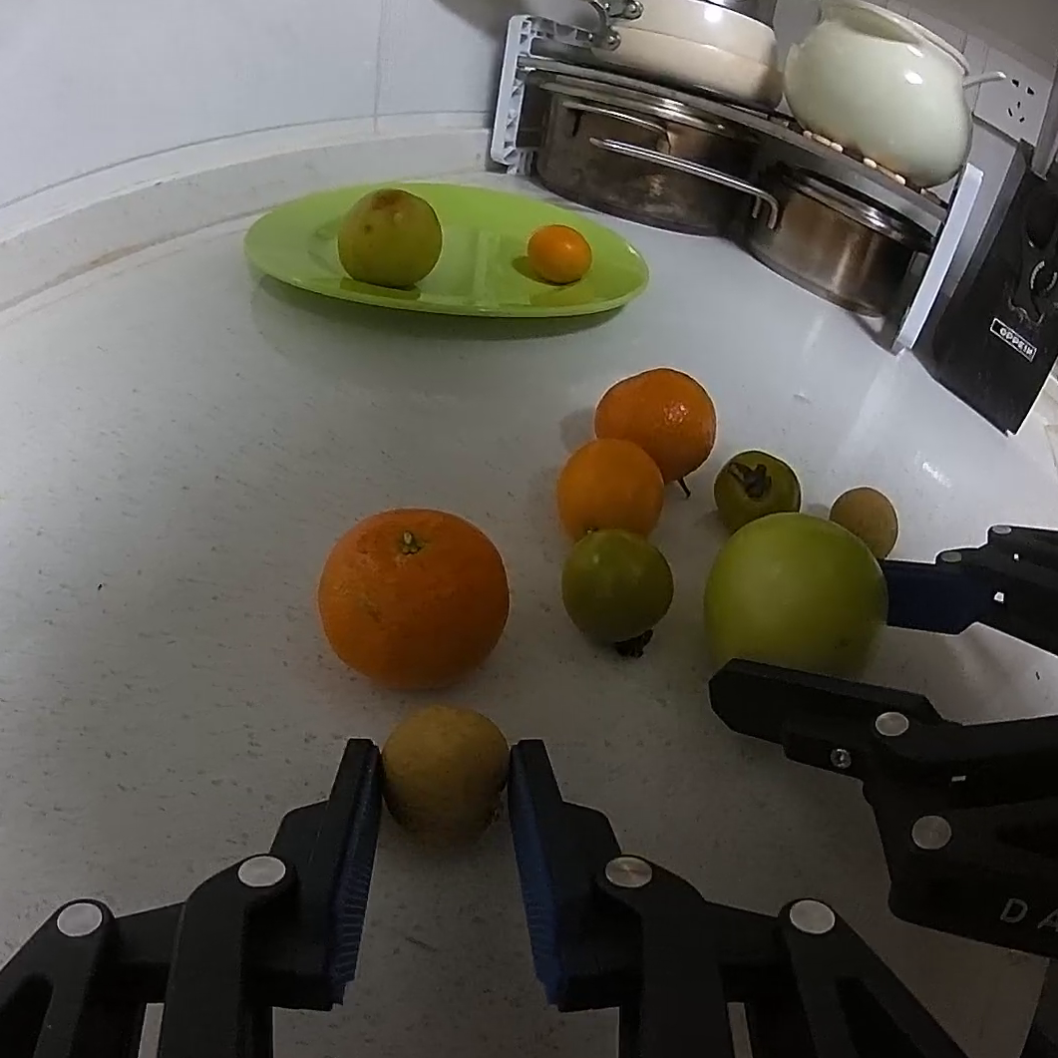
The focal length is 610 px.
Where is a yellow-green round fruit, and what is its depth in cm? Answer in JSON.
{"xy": [442, 754], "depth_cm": 10.7}
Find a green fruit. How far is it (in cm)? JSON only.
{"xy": [797, 592], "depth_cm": 11.8}
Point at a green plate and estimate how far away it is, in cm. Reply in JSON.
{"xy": [481, 277], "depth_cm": 28.4}
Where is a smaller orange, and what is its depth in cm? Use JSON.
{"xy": [608, 484], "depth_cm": 15.7}
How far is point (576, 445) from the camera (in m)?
0.208
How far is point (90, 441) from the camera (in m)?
0.189
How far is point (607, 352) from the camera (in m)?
0.254
